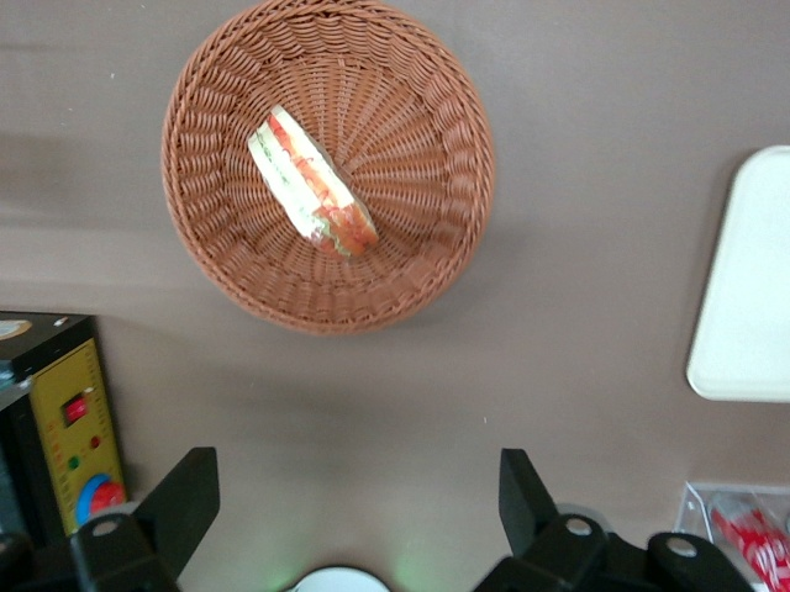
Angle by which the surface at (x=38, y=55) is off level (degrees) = 0
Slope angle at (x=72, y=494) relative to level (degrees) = 89
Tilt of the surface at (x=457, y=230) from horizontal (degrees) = 58
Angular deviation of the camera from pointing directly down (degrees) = 19
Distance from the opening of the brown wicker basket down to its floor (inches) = 1.8
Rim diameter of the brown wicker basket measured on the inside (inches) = 10.8
